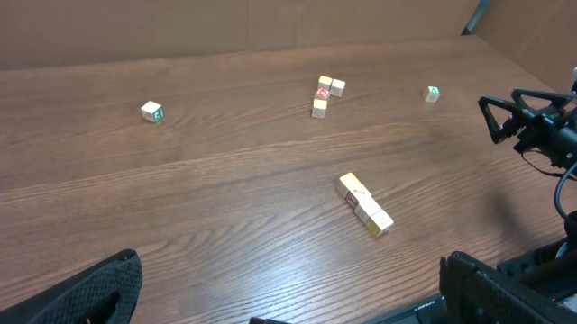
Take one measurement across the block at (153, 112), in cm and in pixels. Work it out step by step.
Real size ≈ 4.2 cm
Edges: (145, 104), (160, 119)
Size in pixels = √((160 - 145)² + (119 - 104)²) = 21 px
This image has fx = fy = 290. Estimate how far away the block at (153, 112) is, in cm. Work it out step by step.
Distance = focal length × real size / size in pixels = 290 × 4.2 / 21 = 58.0 cm
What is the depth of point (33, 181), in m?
0.498
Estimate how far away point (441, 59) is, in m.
0.945
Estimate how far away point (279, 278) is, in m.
0.445
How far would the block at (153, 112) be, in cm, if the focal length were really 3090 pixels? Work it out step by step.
Distance = focal length × real size / size in pixels = 3090 × 4.2 / 21 = 618.0 cm
